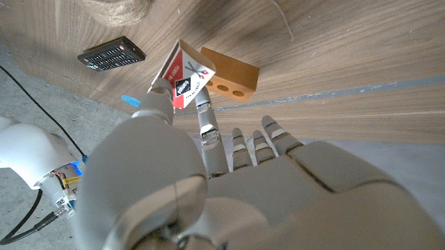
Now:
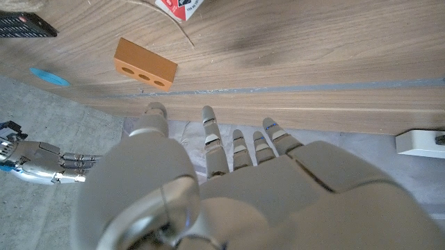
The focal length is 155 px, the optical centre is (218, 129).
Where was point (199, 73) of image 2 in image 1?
[286, 75]
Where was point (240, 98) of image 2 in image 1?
[337, 104]
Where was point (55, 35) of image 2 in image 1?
[144, 59]
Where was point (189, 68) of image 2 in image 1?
[274, 71]
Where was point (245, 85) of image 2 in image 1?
[355, 83]
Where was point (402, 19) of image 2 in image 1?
out of view
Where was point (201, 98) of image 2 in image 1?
[275, 108]
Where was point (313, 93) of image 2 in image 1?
out of view
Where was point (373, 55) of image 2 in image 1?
out of view
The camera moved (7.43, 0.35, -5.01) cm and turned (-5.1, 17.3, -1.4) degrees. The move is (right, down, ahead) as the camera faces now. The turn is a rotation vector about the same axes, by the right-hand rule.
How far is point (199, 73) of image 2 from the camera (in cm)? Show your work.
Same point in image 1: (286, 75)
Lens distortion: small, but non-square pixels can throw off triangulation
Depth by eye ≈ 31.9 cm
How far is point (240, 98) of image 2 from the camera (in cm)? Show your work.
Same point in image 1: (337, 104)
Lens distortion: small
Without the rotation = (337, 104) rotated by (5.1, -17.3, 1.4) degrees = (277, 97)
Disparity in x = 277 - 240 = 37 px
Pixels from centre = 277 - 218 = 59 px
Depth = (focal length · move right - pixels from centre · move ahead) / disparity = (155 · 7.43 - 59 · (-5.01)) / 37 = (1151.65 - (-295.59)) / 37 = 1447.24 / 37 = 39.1 cm
